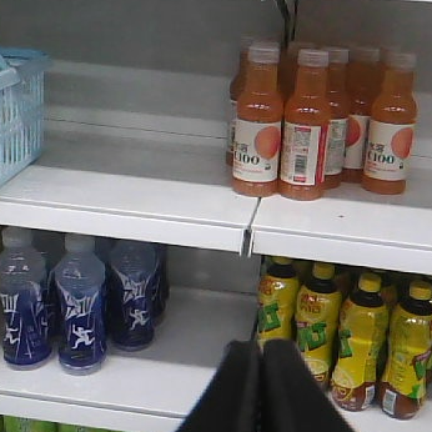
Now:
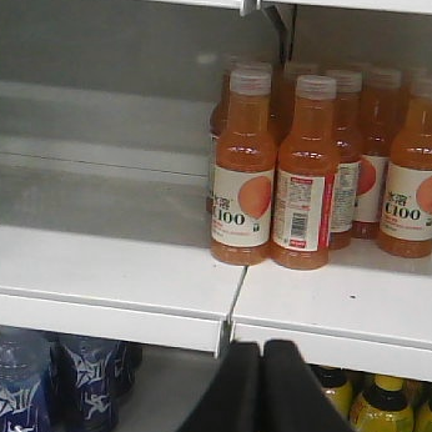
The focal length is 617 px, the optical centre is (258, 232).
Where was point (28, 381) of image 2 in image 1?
[89, 290]
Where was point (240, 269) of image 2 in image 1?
[255, 199]
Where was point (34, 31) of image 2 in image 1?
[86, 20]
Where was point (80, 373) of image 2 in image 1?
[126, 291]
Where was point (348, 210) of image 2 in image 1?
[339, 157]
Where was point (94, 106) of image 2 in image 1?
[133, 81]
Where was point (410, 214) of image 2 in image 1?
[386, 159]
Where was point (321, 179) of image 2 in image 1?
[317, 128]
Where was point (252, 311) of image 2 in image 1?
[266, 223]
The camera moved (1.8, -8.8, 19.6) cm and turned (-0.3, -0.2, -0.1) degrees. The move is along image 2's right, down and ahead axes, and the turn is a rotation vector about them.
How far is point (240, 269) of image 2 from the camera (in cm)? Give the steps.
Same point in image 1: (255, 199)
Lens distortion: small
Without the rotation = (255, 199) rotated by (0.3, 0.2, 0.1) degrees = (257, 196)
Disparity in y = 196 − 269 = -73 px
Pixels from centre = 196 − 232 = -36 px
Depth = (focal length × move down − pixels from centre × move ahead) ÷ disparity = (617 × (-8.8) − (-36) × 19.6) ÷ (-73) = (-5429.6 − (-705.6)) ÷ (-73) = -4724 ÷ (-73) = 64.7 cm
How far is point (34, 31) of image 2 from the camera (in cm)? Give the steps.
Same point in image 1: (86, 20)
Lens distortion: small
Without the rotation = (86, 20) rotated by (0.3, 0.2, 0.1) degrees = (88, 16)
Disparity in x = 88 − 34 = 54 px
Pixels from centre = 88 − 258 = -170 px
Depth = (focal length × move right − pixels from centre × move ahead) ÷ disparity = (617 × 1.8 − (-170) × 19.6) ÷ 54 = (1110.6 − (-3332)) ÷ 54 = 4442.6 ÷ 54 = 82.3 cm
